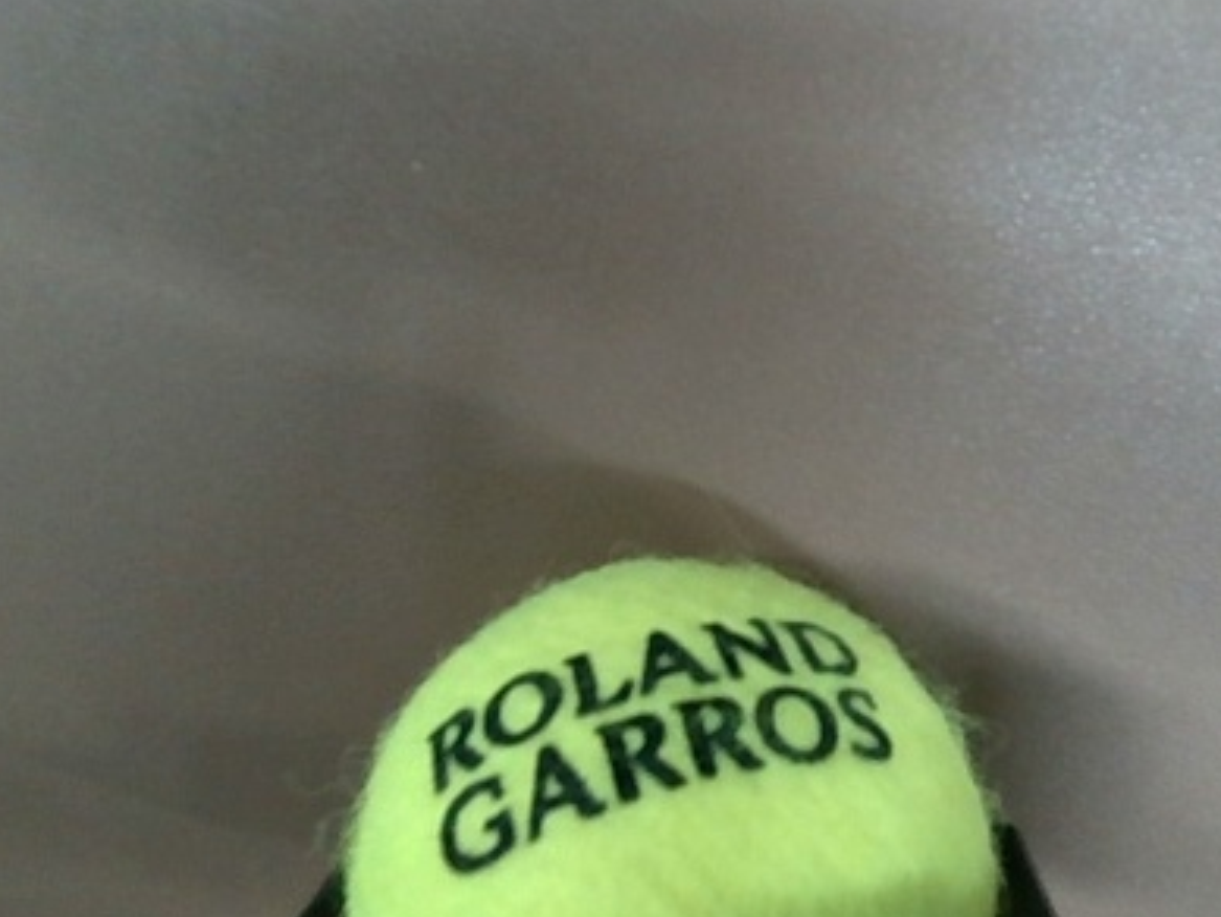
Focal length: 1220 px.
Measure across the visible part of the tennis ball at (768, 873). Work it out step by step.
Real span ≈ 6.6 cm
Edges: (346, 873), (996, 873)
Span in pixels = 996 - 346 = 650 px
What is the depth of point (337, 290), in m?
0.148
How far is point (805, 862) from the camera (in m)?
0.113
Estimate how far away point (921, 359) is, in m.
0.149
